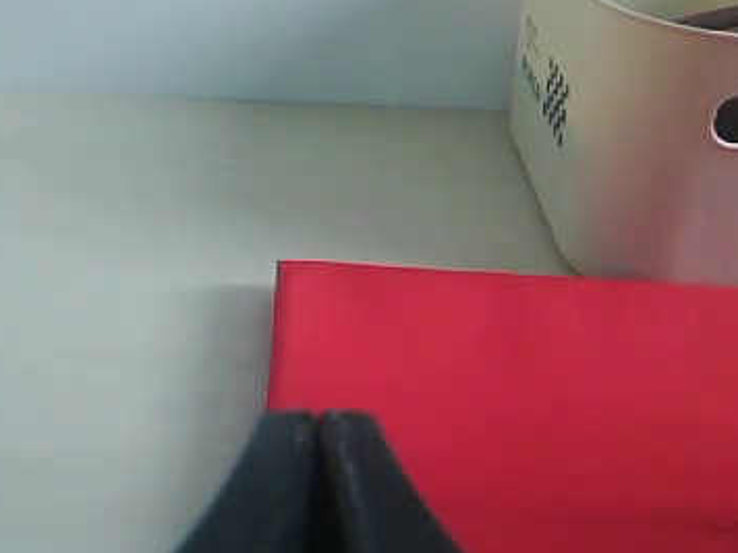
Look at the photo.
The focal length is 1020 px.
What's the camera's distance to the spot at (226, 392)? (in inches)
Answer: 16.9 inches
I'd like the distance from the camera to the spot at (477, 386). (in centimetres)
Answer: 40.5 centimetres
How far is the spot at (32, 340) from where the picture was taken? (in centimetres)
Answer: 44.6 centimetres
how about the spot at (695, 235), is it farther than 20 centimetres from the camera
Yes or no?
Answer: yes
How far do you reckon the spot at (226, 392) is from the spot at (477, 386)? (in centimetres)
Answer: 10.5 centimetres
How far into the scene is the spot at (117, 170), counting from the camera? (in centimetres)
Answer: 58.1 centimetres
